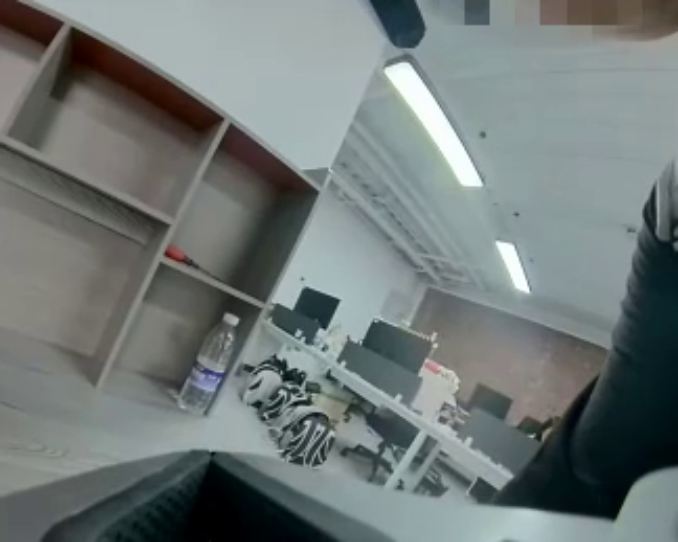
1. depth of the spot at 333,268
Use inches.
176.8 inches from the camera.
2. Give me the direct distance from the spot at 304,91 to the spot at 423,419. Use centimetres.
Estimated: 221.3 centimetres.
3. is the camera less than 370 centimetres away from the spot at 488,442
yes
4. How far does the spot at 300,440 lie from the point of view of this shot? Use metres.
Its depth is about 2.125 metres.
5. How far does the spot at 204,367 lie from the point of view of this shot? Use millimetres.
Maybe 570 millimetres.
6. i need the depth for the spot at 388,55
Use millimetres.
It's 2200 millimetres away.
